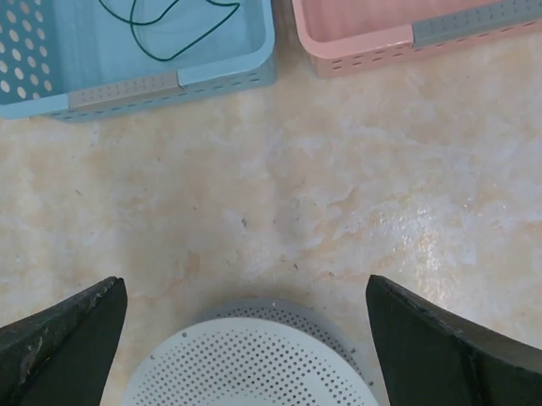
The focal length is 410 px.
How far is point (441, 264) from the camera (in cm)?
31.6
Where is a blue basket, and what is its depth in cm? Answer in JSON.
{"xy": [69, 72], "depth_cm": 36.1}
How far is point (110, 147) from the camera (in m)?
0.36
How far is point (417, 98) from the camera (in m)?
0.32
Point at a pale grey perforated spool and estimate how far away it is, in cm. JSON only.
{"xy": [240, 368], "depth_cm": 27.9}
